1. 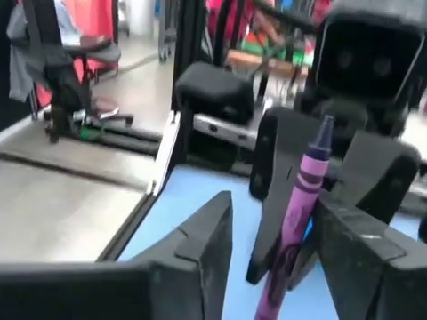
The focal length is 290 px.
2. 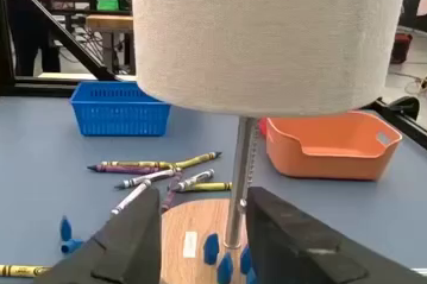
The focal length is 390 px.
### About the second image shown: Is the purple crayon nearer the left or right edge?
left

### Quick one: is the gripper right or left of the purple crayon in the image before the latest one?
left

